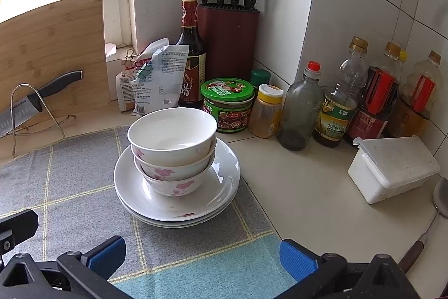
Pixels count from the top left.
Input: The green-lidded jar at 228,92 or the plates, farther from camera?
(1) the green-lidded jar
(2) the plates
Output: (1)
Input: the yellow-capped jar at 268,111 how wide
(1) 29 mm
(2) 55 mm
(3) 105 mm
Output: (2)
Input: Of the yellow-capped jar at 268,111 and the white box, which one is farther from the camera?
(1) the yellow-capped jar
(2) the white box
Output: (1)
